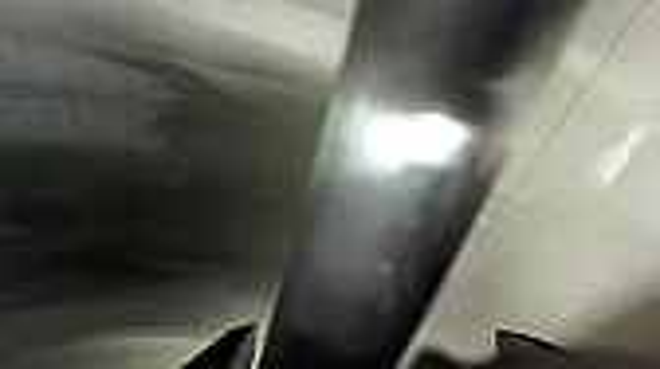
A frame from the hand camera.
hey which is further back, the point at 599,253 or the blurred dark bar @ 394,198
point at 599,253
